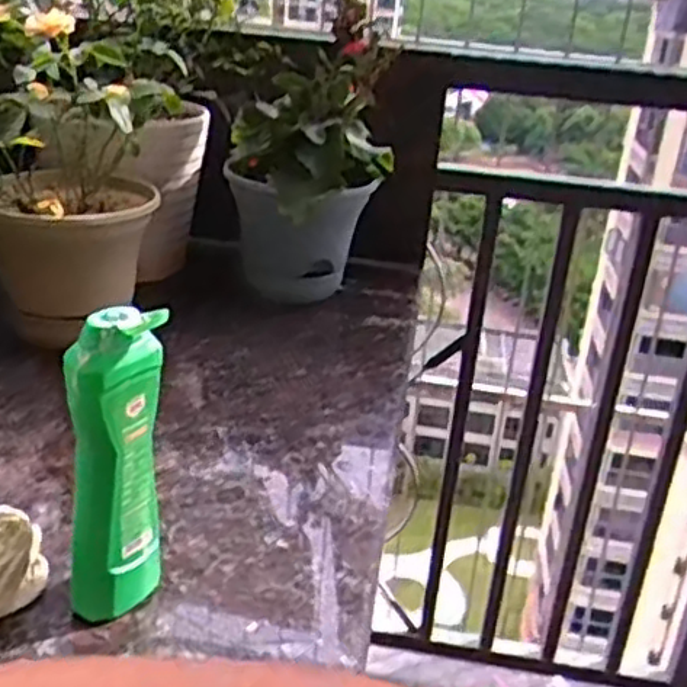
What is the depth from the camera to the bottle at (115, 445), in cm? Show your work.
Edge pixels: (117, 306), (106, 622)
Actual size parallel to the image plane ≈ 20.0 cm
Size in pixels = √((117 − 106)² + (622 − 306)²) = 316 px
Focal length ≈ 860 px
Distance from the camera = focal length × actual size / size in pixels = 860 × 20.0 / 316 = 54.4 cm
